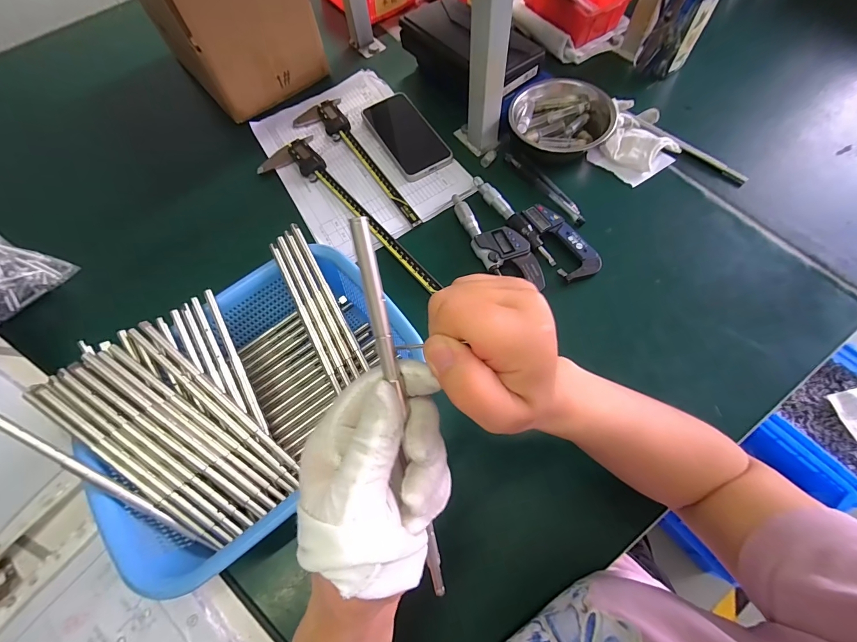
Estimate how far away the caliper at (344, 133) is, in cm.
51.4
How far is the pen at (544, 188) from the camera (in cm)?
47.6
